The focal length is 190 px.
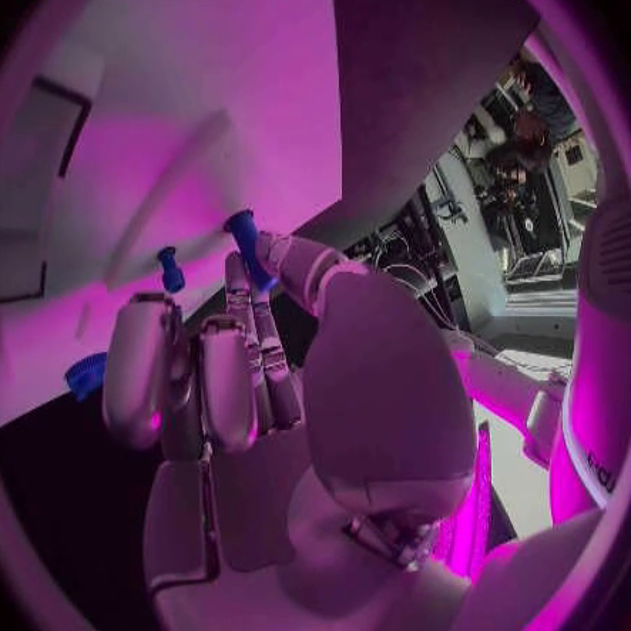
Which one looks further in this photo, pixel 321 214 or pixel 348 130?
pixel 321 214

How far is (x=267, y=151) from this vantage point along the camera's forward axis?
0.285 feet

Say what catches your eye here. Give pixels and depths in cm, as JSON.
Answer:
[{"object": "slim blue pin", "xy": [249, 249], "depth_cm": 11.6}]

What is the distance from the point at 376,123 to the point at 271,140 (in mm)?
87

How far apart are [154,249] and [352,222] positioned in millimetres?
329

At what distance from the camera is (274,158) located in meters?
0.10

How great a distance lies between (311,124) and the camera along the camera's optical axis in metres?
0.09

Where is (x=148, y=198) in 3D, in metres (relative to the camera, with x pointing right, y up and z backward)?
(-0.073, 0.041, -0.058)

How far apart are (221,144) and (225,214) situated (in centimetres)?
4.6

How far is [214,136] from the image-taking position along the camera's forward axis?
0.194 feet

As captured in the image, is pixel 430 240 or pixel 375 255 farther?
pixel 375 255

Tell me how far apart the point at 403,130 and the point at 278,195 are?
12.8 cm

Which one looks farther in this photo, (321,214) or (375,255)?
(375,255)

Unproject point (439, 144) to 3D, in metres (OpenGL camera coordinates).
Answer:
(0.170, 0.185, -0.190)

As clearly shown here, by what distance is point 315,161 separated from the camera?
0.395ft

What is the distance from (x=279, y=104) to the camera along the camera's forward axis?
6.5 cm

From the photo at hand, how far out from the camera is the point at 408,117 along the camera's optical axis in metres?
0.12

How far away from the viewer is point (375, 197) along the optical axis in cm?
27.5
